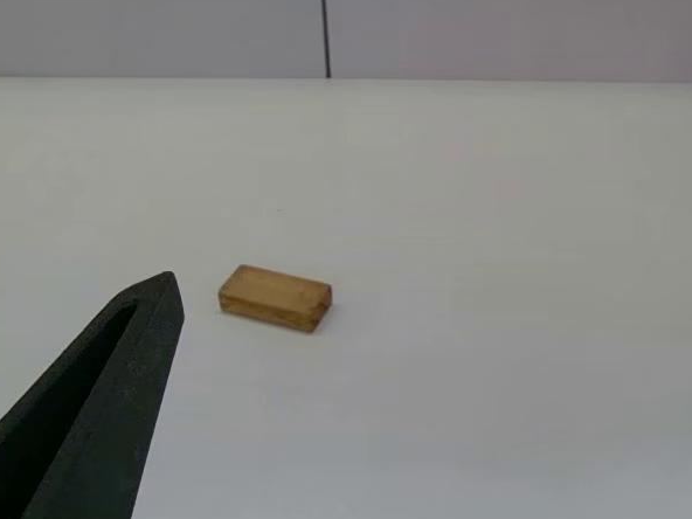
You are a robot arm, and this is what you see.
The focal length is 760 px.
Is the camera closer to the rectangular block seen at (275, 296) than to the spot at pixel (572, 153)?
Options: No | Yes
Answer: Yes
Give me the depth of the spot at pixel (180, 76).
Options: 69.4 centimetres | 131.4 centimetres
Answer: 69.4 centimetres
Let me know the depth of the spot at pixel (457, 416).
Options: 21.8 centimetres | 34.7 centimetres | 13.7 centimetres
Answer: 34.7 centimetres
